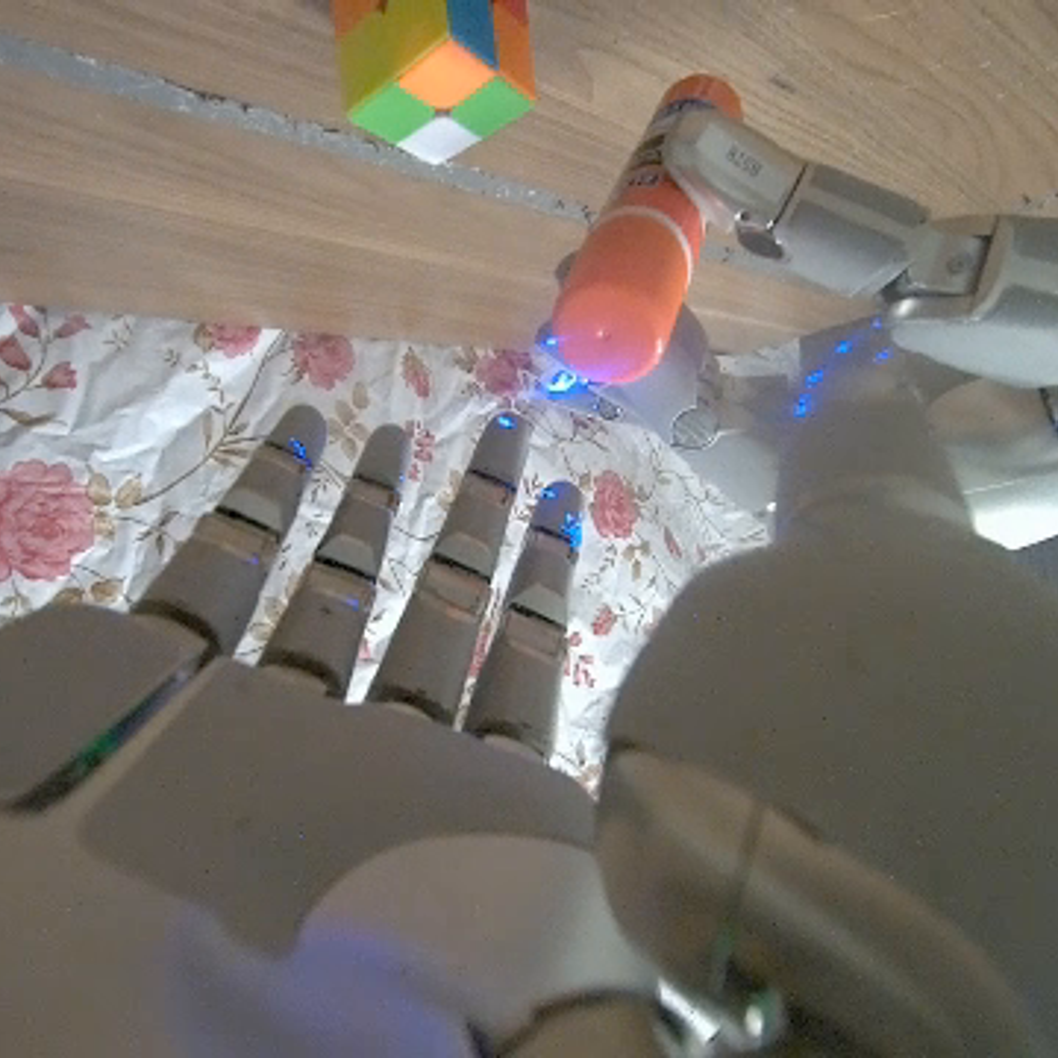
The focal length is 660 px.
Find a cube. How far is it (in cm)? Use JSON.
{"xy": [430, 54], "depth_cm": 20.3}
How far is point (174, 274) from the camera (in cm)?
44.4
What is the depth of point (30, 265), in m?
0.406
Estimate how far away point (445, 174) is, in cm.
36.7
